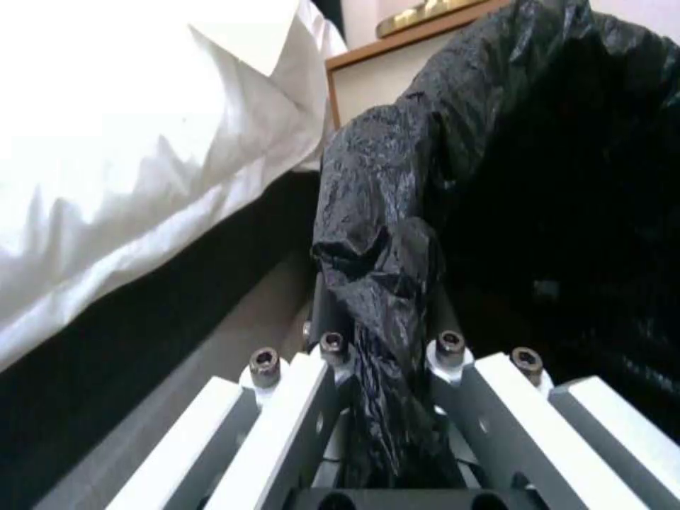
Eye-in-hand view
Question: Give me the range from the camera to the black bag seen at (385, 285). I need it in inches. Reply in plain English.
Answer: Along the camera's viewing axis, the black bag seen at (385, 285) is 4.1 inches out.

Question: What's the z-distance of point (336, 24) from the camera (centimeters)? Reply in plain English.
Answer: Along the camera's viewing axis, point (336, 24) is 92.6 centimeters out.

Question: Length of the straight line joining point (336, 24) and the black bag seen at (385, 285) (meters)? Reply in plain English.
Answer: Point (336, 24) and the black bag seen at (385, 285) are 0.951 meters apart.

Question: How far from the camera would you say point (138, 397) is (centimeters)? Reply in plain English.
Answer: Relative to the camera, point (138, 397) sits at a depth of 41.7 centimeters.

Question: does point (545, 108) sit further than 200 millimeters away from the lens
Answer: No

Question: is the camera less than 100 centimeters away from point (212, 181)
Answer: Yes

